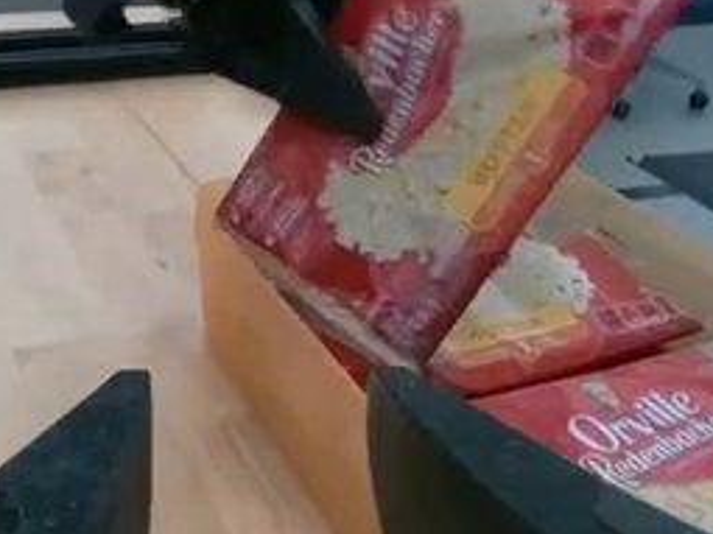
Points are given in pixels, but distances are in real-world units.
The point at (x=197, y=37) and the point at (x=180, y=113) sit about 0.28 metres from each other.
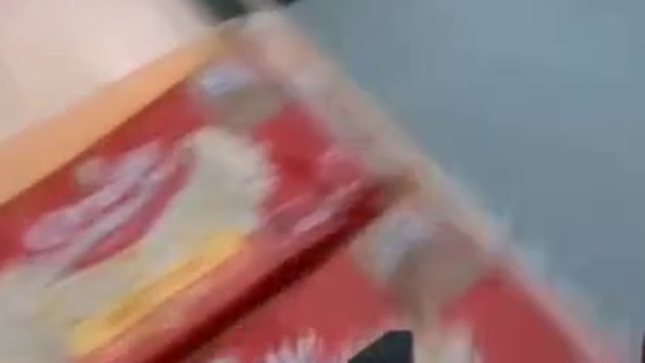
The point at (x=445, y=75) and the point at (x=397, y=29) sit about 0.21 metres from each other.
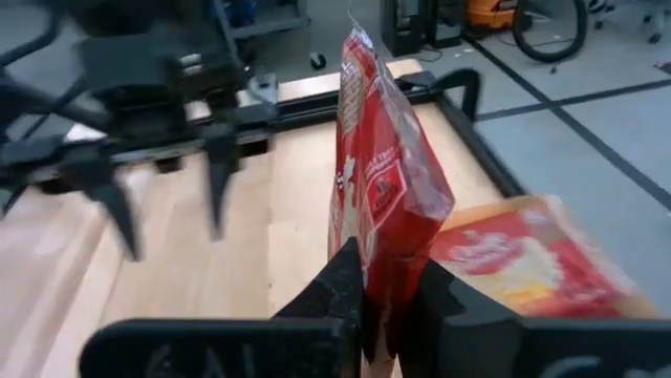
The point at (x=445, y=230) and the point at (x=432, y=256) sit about 0.03 metres from each other.
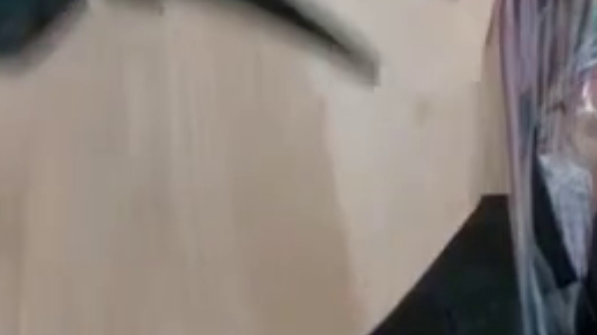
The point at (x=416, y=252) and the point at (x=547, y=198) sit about 0.27 metres from each other.
